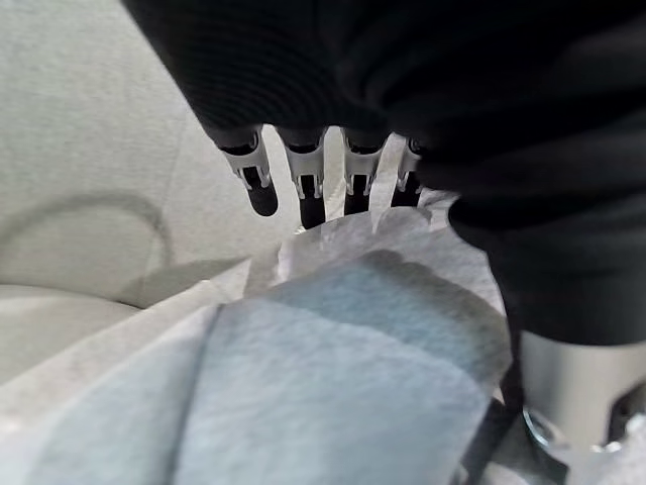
From where the camera stands, is point (265, 306) or point (330, 106) closer? Format: JSON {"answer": "point (330, 106)"}
What distance separates point (330, 106) from point (265, 306)? (Unit: cm) Format: JSON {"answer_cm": 6.8}
Estimate the extra distance from the camera to point (333, 300) compared with point (185, 453). (Unit: cm) Format: JSON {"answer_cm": 2.4}
What distance is point (195, 388) from the camera at? (Unit: cm) Format: JSON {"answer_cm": 9.4}
Point (125, 422) is how far from the camera? (Unit: cm) Format: JSON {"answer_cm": 9.0}
